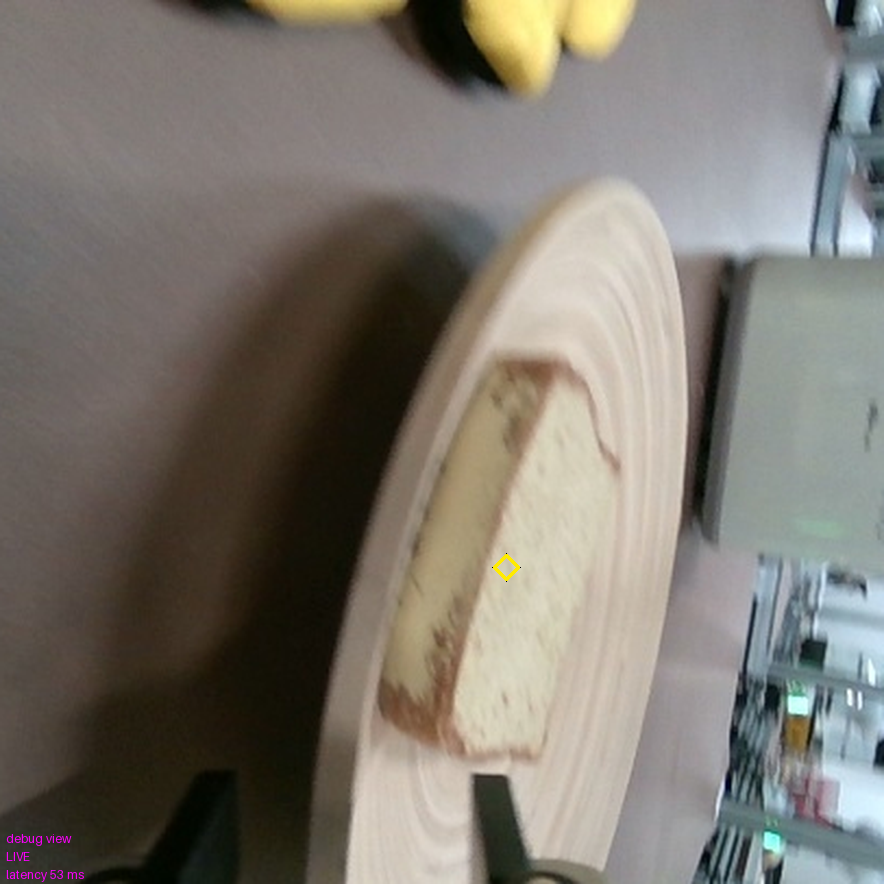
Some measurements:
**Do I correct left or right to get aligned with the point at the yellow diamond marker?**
right

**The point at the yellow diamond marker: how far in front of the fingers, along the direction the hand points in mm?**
44

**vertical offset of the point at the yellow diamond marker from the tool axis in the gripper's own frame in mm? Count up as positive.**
+50

